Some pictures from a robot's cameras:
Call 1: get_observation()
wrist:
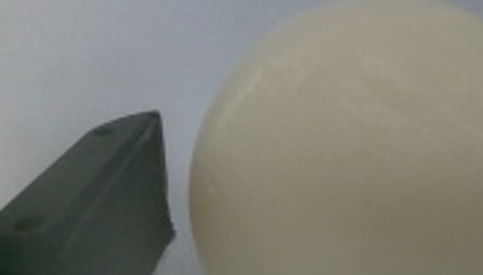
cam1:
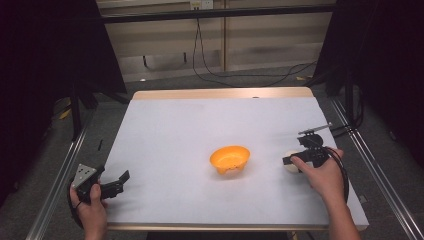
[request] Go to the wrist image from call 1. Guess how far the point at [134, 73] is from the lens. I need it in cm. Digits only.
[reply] 14.4
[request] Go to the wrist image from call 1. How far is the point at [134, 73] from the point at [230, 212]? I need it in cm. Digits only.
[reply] 7.2
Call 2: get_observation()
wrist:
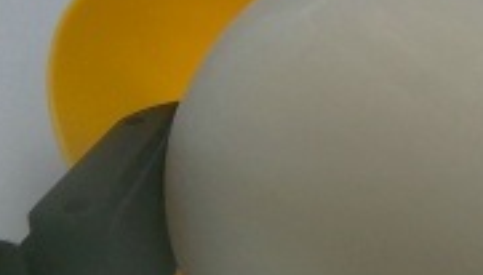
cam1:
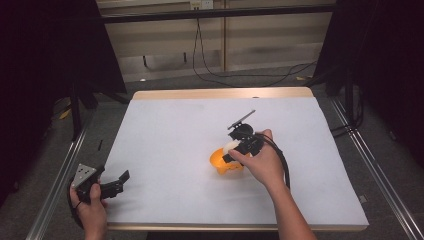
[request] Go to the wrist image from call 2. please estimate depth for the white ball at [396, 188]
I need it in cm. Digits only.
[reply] 6.6
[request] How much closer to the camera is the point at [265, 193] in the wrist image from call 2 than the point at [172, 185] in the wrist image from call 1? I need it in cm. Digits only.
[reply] 6.9
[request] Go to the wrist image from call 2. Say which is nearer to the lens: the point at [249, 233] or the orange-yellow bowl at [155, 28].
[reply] point at [249, 233]
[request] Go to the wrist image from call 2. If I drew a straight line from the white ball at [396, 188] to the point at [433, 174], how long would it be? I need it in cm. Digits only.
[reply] 0.5
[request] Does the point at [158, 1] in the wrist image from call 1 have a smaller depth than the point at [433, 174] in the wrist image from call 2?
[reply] No
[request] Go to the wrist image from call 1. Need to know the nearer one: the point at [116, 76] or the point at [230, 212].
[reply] point at [230, 212]
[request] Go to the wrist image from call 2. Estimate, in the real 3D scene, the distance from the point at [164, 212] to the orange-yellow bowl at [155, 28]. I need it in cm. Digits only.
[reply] 6.9
